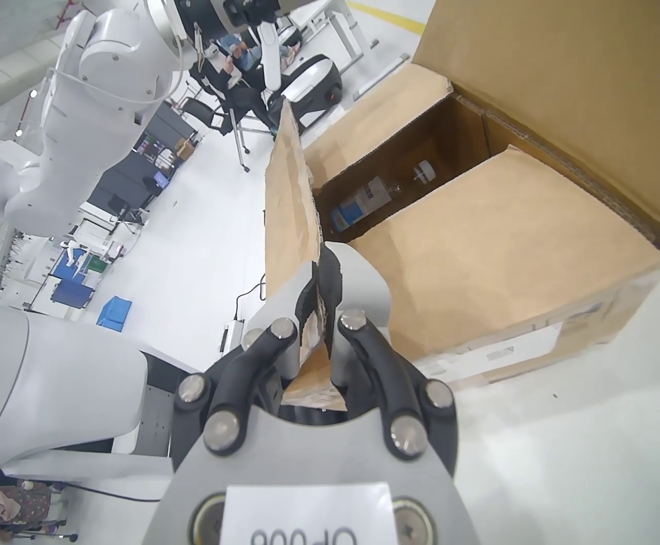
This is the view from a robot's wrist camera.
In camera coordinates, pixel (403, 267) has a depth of 0.170 m.
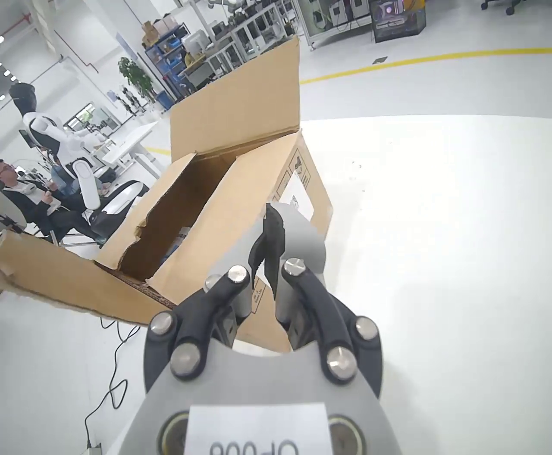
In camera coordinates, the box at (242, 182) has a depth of 0.258 m.
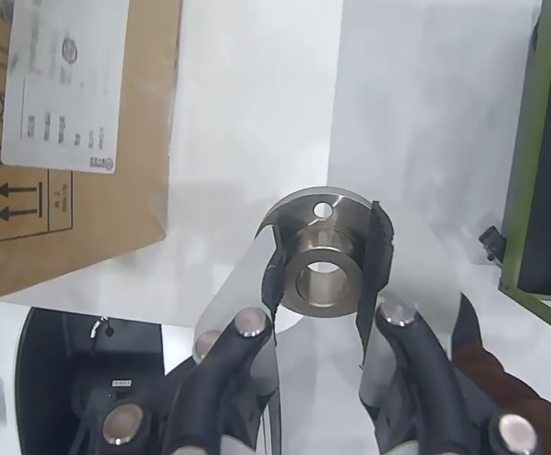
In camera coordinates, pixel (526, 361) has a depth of 0.811 m.
